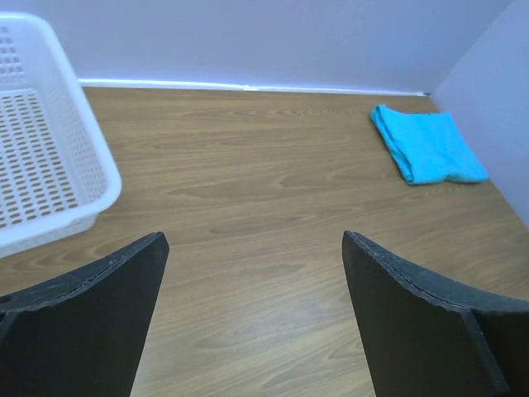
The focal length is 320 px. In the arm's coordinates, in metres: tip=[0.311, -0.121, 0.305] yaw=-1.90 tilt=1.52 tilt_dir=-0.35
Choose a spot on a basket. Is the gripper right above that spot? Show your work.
Basket: pixel (59, 175)
Where the gripper would land: (191, 358)
Offset right in the image ≈ -0.208 m
Offset up in the image ≈ 0.217 m
Image right, in the arm's axes = (cos(yaw), sin(yaw)) = (cos(-1.90), sin(-1.90)) = (-0.323, -0.946)
Image up, in the arm's axes = (-sin(yaw), cos(yaw)) = (0.946, -0.323)
Move = offset right × image right + offset up × image up = -0.208 × (-0.323, -0.946) + 0.217 × (0.946, -0.323) = (0.272, 0.127) m
New position = tip + move = (0.311, -0.121) + (0.272, 0.127) = (0.583, 0.006) m
Length of the move = √(0.272² + 0.127²) = 0.300 m
Lined up (within 0.02 m)? 0.300 ≥ 0.02, so no
